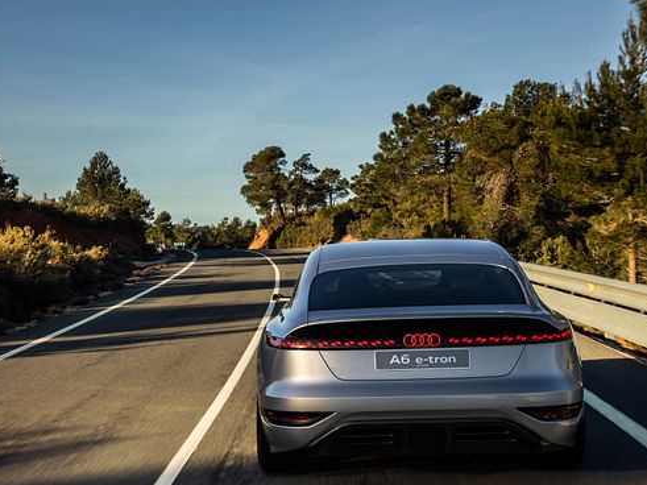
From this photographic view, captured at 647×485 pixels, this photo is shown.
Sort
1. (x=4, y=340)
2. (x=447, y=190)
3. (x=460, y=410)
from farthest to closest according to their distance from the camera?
(x=447, y=190), (x=4, y=340), (x=460, y=410)

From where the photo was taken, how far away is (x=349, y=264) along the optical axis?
549 cm

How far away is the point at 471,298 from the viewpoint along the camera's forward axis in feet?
16.2

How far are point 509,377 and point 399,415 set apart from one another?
0.65m

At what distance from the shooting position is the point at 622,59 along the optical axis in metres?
29.7

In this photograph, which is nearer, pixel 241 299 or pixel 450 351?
pixel 450 351

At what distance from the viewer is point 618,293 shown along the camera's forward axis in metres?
9.94

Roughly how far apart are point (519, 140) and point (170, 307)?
31015 millimetres

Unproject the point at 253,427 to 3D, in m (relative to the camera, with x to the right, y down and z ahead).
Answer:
(-0.55, 1.47, 6.13)

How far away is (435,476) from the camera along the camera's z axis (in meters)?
4.89

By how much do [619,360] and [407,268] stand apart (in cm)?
472

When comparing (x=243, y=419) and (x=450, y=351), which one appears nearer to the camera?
(x=450, y=351)

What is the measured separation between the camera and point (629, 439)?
5.67 m

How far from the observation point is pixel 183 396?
7.37m

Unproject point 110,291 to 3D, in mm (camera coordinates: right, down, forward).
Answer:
(-5593, 1292, 20190)

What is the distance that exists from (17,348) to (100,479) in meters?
6.35

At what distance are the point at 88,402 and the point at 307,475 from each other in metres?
3.02

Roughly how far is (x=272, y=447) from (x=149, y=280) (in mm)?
20233

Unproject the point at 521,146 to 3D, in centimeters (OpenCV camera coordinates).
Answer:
(1024, -494, 4174)

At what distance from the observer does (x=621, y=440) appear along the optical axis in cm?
564

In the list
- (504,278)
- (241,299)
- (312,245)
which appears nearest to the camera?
(504,278)

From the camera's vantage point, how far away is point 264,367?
4.81m

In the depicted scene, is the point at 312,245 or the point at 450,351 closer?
the point at 450,351
